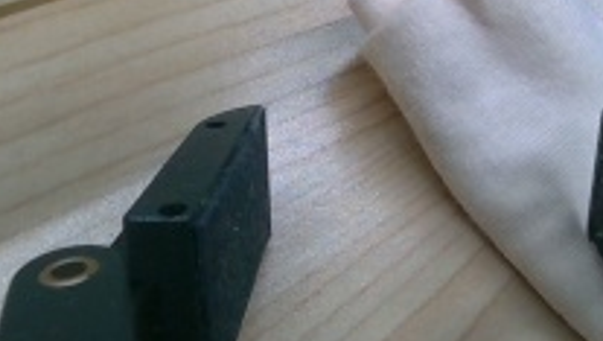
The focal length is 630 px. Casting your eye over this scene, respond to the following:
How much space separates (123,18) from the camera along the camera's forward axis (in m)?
0.125

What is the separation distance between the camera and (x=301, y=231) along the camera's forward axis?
0.111 m

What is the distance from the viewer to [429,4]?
9.5 cm

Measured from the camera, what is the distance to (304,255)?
0.109m

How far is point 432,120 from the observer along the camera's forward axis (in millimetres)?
97

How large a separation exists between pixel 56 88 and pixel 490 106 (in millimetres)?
76

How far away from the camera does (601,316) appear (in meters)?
0.094

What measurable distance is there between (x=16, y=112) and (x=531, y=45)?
0.287 ft

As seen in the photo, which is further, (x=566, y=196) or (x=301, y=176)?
(x=301, y=176)

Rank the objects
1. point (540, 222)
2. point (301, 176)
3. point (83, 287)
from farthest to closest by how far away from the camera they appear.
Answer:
point (301, 176) → point (540, 222) → point (83, 287)

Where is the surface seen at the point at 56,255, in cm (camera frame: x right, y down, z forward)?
(-2.5, 0.9, 7.0)

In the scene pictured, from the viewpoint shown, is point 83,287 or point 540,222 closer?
point 83,287

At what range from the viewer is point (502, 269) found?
112 mm

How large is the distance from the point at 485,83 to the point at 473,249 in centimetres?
3.3

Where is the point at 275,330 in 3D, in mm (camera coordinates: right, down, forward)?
(-4, 25, 103)

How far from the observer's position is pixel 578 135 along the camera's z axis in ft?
0.315

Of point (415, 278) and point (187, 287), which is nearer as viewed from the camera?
point (187, 287)

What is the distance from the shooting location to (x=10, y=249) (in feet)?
0.341

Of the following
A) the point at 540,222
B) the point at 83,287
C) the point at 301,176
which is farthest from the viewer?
the point at 301,176

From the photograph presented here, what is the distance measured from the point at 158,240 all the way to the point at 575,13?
0.072m

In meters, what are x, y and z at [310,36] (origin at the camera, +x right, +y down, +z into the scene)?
(0.002, -0.028, 0.129)

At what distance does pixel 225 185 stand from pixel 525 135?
1.92 inches
